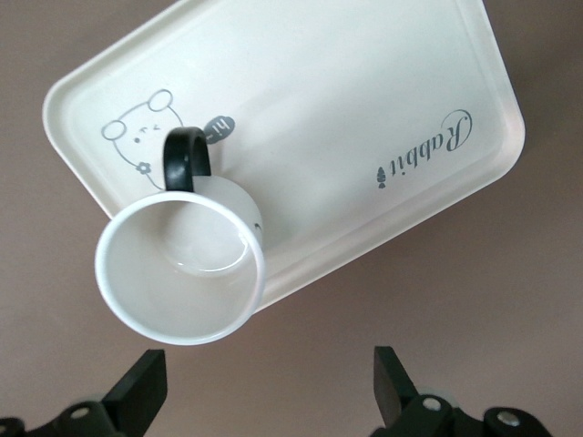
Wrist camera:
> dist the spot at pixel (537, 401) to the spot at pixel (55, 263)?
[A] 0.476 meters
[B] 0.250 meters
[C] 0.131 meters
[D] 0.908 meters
A
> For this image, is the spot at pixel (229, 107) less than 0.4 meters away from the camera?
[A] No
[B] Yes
B
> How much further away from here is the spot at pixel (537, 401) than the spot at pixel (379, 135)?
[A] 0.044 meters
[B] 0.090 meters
B
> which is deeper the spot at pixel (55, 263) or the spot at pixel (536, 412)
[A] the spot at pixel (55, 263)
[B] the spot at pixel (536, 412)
B
